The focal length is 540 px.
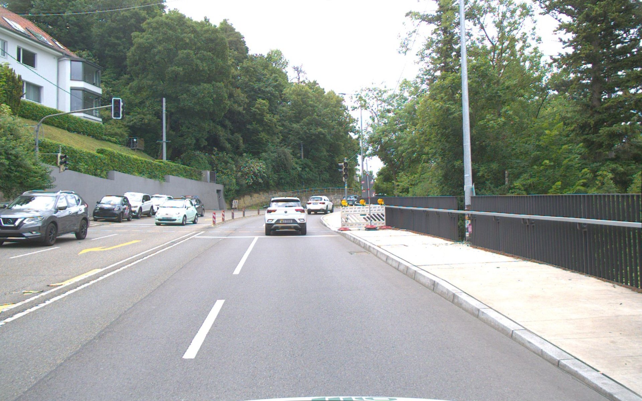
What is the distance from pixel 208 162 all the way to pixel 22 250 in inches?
1927

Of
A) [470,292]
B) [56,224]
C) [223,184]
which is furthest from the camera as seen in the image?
[223,184]

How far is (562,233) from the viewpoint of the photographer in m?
10.2

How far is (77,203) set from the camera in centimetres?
1997

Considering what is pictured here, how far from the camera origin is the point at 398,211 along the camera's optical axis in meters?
24.4

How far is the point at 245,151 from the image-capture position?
75.4 metres

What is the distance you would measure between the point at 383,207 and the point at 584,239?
15999mm

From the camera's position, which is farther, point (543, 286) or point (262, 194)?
point (262, 194)

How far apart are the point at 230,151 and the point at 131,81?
1749 cm

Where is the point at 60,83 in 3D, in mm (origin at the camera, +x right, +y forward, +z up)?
(-27488, 55737, 11192)

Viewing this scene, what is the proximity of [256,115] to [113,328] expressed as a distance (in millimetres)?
71685

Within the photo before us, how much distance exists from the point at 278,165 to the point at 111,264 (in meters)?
62.2

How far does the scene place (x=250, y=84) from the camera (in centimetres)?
7660

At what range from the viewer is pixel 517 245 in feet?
39.8

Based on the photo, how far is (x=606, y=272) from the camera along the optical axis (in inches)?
348

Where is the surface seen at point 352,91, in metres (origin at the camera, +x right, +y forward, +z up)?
(2.23, 45.86, 8.54)

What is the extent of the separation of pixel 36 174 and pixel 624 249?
24.8m

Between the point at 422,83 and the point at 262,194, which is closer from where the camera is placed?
the point at 422,83

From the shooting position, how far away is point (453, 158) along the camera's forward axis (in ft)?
76.6

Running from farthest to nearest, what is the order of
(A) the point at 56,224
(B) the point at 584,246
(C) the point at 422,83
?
(C) the point at 422,83 → (A) the point at 56,224 → (B) the point at 584,246

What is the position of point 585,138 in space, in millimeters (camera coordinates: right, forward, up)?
(10940, 22784, 2347)

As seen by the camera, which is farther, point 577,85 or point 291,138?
point 291,138

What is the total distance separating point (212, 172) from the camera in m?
61.6
